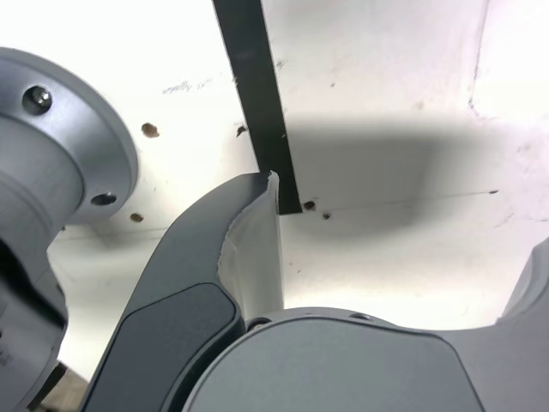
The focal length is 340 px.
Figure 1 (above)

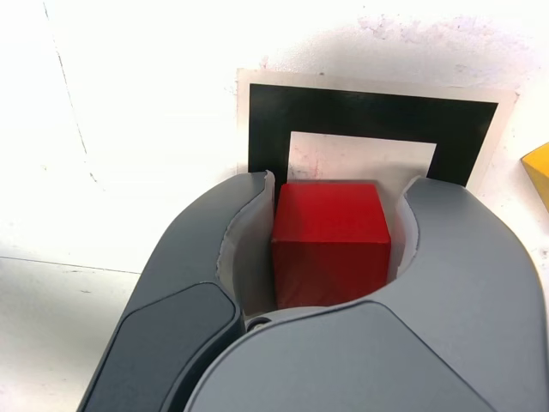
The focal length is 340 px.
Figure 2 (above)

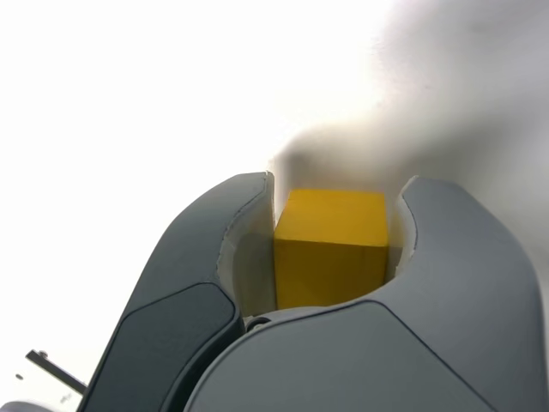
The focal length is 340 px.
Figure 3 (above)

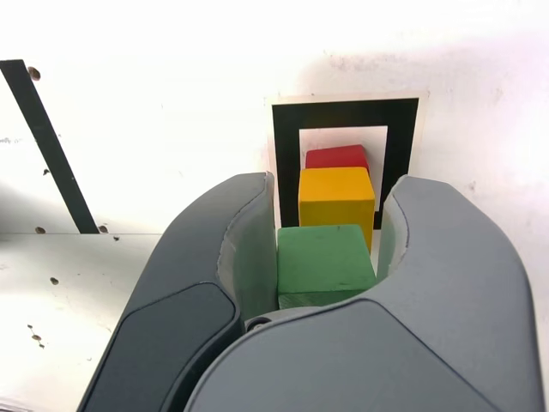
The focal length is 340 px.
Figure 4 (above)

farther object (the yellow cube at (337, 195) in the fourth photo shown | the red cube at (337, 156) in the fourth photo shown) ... the red cube
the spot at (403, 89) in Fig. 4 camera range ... 8.6 in
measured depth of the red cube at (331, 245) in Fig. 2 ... 4.4 in
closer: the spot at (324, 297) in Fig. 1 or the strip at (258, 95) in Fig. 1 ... the strip at (258, 95) in Fig. 1
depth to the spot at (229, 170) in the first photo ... 7.8 in
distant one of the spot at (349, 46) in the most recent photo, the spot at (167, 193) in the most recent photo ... the spot at (167, 193) in the most recent photo
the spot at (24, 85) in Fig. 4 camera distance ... 9.5 in
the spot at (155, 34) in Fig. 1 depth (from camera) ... 5.9 in
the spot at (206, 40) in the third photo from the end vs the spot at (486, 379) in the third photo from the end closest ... the spot at (486, 379) in the third photo from the end
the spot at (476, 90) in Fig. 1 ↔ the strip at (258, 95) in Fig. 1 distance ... 4.2 in
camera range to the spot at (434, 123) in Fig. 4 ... 8.9 in
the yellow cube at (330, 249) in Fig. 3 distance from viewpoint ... 4.5 in
